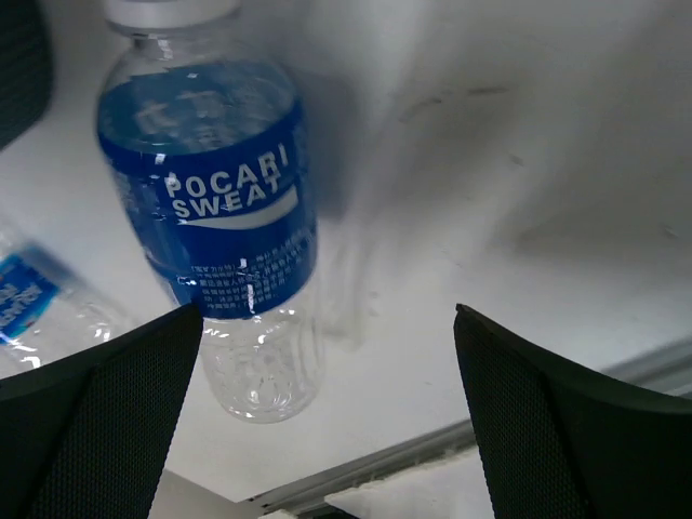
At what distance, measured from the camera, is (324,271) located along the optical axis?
21.1cm

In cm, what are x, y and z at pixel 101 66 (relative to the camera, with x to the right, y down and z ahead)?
(-9.5, -7.7, 16.2)

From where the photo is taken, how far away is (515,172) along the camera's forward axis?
0.460 feet

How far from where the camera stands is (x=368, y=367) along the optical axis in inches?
10.45

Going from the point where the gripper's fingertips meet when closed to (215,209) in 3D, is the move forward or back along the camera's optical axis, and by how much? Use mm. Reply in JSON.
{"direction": "back", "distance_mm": 34}

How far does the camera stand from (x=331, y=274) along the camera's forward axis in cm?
21.0

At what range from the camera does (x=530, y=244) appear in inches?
6.28

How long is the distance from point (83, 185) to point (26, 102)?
0.168ft

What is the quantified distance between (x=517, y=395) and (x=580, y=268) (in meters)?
0.087

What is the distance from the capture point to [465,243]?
0.170 m

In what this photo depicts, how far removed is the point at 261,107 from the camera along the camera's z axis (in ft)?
0.373

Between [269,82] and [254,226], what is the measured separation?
0.041m

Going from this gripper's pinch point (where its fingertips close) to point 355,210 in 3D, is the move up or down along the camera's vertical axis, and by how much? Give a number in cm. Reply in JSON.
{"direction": "up", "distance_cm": 4.0}

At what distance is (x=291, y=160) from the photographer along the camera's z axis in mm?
121

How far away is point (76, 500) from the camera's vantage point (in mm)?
81

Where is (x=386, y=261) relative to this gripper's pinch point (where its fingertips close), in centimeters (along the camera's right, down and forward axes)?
(2.4, -1.9, 4.2)

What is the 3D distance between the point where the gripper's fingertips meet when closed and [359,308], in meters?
0.075

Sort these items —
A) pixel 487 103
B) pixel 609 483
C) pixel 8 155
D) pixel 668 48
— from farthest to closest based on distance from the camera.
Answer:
pixel 8 155
pixel 487 103
pixel 668 48
pixel 609 483

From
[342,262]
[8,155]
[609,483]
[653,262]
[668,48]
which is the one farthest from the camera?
[8,155]

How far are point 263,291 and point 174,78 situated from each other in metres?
0.067

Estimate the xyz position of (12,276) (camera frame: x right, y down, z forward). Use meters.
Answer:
(-0.237, 0.007, 0.297)

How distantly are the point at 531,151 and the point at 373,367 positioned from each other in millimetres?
169

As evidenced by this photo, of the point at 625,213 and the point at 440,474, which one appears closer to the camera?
the point at 625,213

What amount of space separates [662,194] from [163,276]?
0.159 meters

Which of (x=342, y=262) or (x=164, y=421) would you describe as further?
(x=342, y=262)

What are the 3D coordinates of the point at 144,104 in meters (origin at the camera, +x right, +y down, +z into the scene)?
(-0.053, -0.042, 0.110)

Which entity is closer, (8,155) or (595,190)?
(595,190)
